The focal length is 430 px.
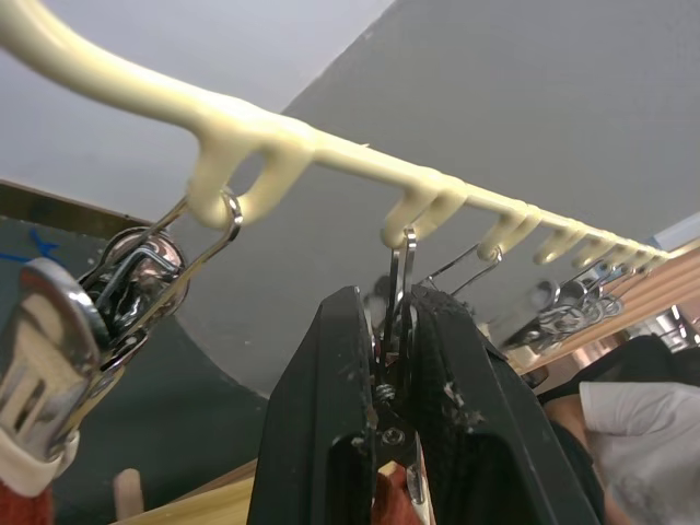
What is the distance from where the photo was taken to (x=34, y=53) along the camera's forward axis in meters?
0.07

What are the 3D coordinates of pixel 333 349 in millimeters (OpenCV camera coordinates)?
(-2, 15, 72)

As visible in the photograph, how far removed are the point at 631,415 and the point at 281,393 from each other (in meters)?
1.11

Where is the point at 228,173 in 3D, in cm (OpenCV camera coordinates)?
(-2.1, -1.5, 7.5)

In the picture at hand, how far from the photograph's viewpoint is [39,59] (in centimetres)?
6.5

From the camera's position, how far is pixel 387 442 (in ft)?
0.29

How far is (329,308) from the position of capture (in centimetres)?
8.3

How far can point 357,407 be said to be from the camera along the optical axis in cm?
6.2

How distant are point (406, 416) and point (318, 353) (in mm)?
25

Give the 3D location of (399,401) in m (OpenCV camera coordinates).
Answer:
(0.011, 0.029, 0.086)

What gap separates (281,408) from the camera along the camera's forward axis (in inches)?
2.60

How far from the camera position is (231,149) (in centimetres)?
7.1

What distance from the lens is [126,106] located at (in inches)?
2.80

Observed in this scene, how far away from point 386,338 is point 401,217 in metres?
0.03

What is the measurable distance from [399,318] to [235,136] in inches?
1.82

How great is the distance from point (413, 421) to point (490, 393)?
0.067ft

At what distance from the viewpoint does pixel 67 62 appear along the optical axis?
6.7 cm

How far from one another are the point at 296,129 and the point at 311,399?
48 millimetres
